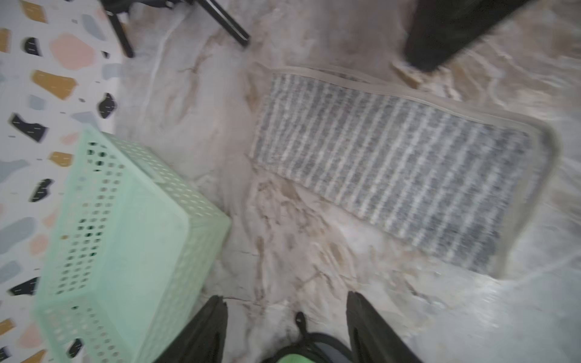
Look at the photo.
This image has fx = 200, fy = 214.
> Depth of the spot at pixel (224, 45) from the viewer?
299 mm
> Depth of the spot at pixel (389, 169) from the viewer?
206 mm
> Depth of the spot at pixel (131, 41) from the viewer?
390 mm
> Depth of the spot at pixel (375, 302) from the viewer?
207 mm
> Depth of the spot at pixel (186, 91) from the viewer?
326 mm
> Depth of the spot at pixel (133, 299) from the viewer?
354 mm
